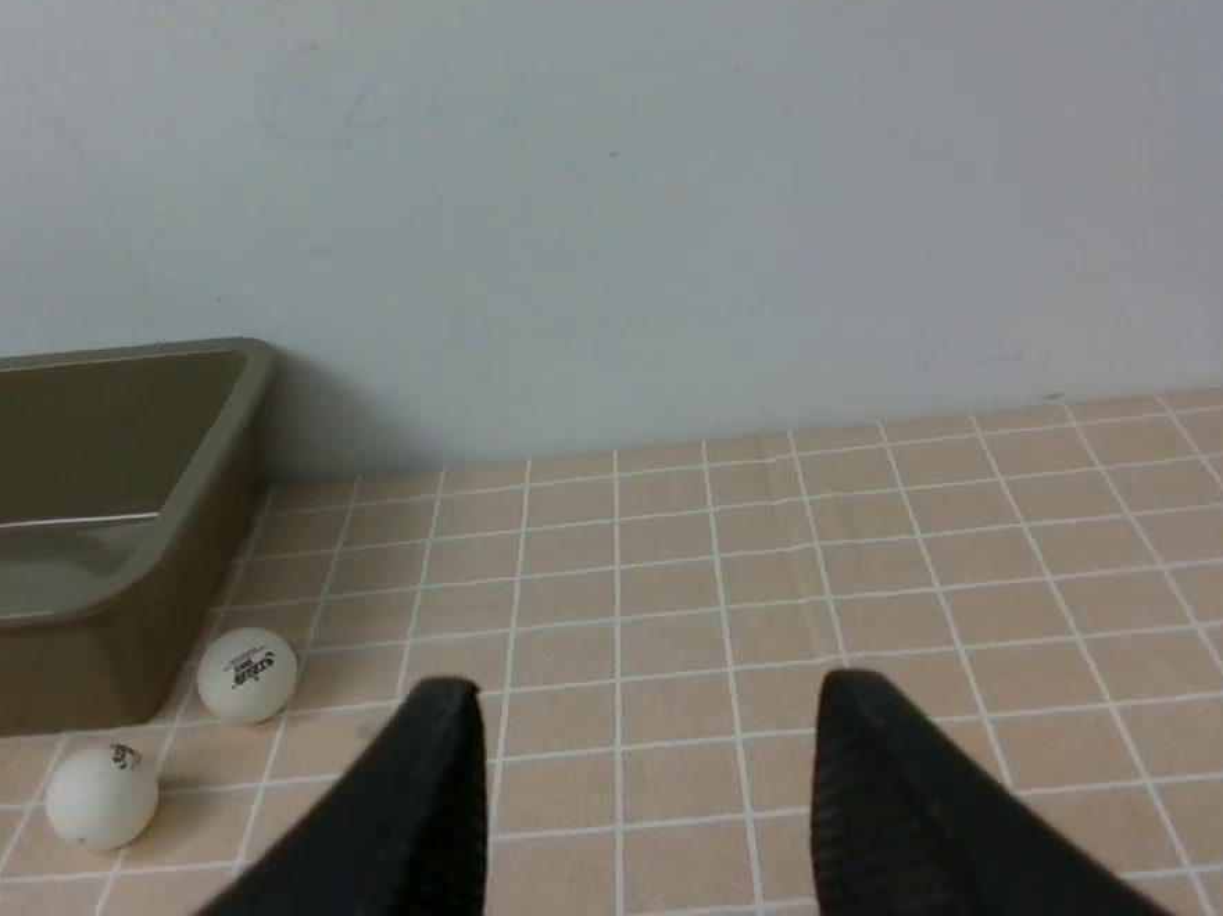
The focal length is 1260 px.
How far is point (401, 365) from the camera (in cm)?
66.8
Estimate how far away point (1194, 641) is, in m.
0.51
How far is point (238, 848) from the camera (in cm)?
48.0
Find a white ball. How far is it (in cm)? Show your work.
Location: (246, 677)
Edges: (197, 675), (297, 675)
Size in pixels = 297 − 197 = 100 px
True size ≈ 4.0 cm
Distance = focal length × true size / size in pixels = 1260 × 4.0 / 100 = 50.4 cm
